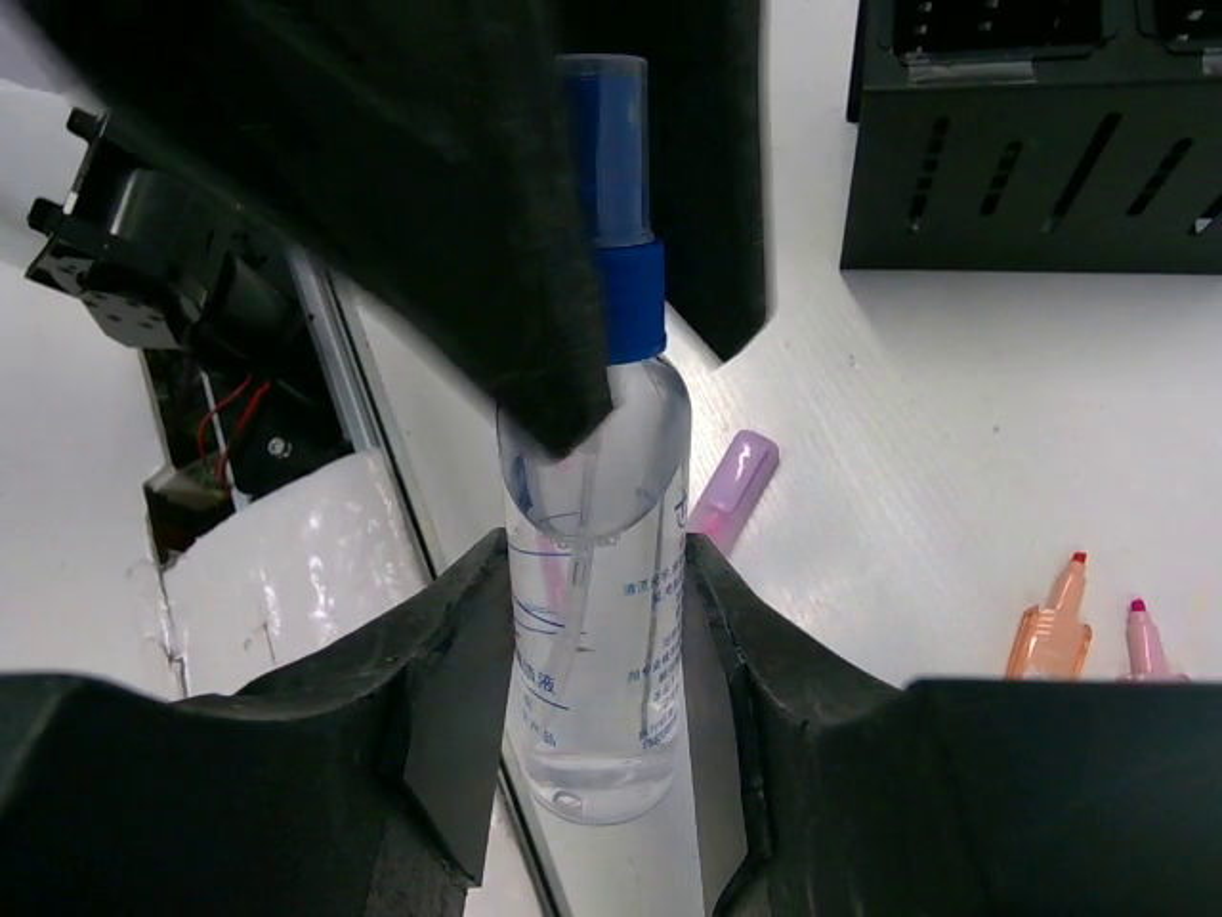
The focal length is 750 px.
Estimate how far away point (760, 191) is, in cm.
11.0
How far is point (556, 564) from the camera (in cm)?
11.7
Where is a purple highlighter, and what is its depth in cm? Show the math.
Position in the image: (753, 457)
Edges: (712, 478), (756, 502)
Size in pixels = sqrt((756 - 712)**2 + (502 - 478)**2) = 50 px
Real size ~ 2.4 cm
Depth = focal length * real size / size in pixels = 750 * 2.4 / 50 = 36.0 cm
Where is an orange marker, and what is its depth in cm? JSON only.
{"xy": [1054, 640], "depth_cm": 31.9}
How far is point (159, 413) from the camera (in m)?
0.463
